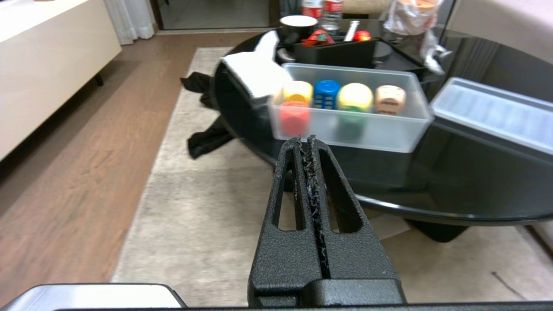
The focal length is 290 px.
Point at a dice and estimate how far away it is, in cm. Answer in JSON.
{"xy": [390, 94], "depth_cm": 54.0}
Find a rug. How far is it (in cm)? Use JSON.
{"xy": [191, 243], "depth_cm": 81.5}
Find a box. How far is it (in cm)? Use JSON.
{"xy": [357, 130], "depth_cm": 46.8}
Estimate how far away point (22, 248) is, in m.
0.801
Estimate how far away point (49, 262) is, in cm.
77.0
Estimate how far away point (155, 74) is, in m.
1.640
